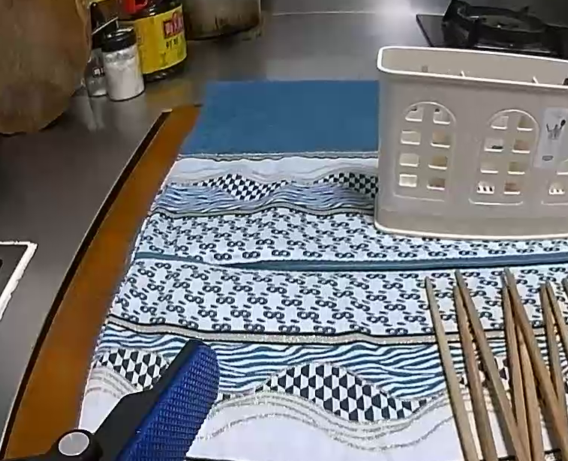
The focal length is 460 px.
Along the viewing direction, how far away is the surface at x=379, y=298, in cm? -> 34
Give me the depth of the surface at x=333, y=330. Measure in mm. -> 317
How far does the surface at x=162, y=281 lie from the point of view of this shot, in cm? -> 37
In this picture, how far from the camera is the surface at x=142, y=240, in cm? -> 40
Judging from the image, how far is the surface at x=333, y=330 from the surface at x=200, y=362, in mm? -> 215
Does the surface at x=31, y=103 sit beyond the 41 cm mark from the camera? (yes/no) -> yes
